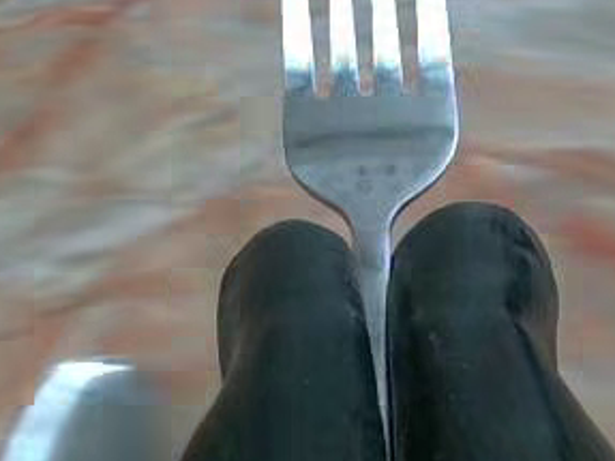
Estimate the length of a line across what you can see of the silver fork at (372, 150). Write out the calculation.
True size ≈ 2.3 cm
Edges: (286, 152), (453, 150)
Apparent size = √((453 − 286)² + (152 − 150)²) = 167 px
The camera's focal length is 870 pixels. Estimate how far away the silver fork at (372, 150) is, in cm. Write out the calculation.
Depth = focal length × true size / apparent size = 870 × 2.3 / 167 = 12.0 cm
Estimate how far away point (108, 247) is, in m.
0.311
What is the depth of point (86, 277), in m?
0.296
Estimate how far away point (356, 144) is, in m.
0.119
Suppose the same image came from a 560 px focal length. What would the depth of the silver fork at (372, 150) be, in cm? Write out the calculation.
Depth = focal length × true size / apparent size = 560 × 2.3 / 167 = 7.7 cm
